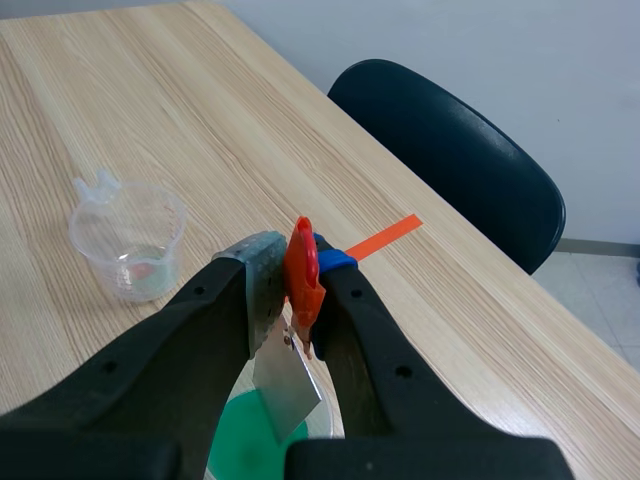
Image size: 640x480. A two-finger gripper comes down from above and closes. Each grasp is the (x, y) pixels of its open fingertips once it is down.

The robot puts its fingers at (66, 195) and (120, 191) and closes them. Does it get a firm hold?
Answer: No

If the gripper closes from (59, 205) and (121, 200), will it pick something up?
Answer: No

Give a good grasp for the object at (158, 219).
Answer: [[66, 239], [113, 232]]

